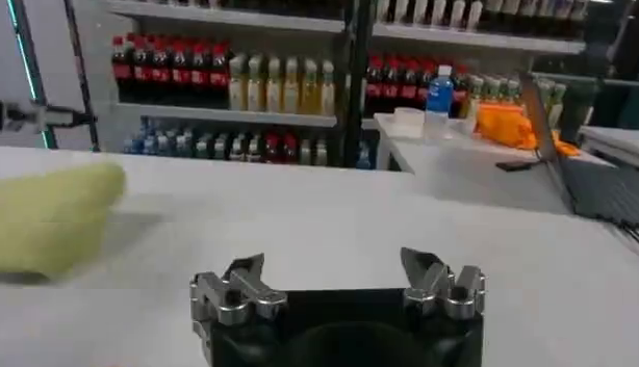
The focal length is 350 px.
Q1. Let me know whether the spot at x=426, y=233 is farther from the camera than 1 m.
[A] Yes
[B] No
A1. [B]

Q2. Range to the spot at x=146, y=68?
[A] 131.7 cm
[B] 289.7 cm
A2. [A]

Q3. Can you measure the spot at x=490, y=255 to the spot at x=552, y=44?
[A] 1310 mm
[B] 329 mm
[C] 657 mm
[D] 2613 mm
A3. [A]

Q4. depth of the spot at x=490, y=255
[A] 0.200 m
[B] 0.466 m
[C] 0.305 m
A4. [B]

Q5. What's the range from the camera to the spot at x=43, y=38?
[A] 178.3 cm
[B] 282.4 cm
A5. [A]

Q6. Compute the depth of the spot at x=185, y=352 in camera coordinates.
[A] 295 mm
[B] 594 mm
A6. [A]

